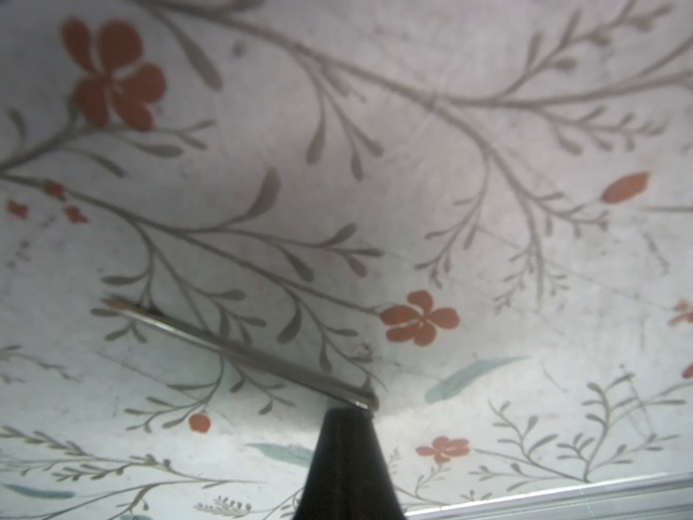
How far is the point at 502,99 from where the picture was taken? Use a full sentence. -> Along the camera's viewing axis, the point at 502,99 is 4.9 cm out.
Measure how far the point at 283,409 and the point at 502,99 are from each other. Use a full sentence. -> The straight-line distance between the point at 283,409 and the point at 502,99 is 9.3 cm.
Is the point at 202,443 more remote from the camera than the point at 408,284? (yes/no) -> Yes.
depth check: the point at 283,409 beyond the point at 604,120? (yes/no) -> Yes.
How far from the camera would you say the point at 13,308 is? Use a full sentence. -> The camera sees the point at 13,308 at a depth of 6.8 cm.
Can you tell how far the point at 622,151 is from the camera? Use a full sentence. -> Looking through the camera, the point at 622,151 is about 5.4 cm away.
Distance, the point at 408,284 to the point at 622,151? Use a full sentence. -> Measured in 3D, the distance from the point at 408,284 to the point at 622,151 is 4.6 cm.
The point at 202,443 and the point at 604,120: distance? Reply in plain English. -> Straight-line distance, the point at 202,443 to the point at 604,120: 13.6 cm.
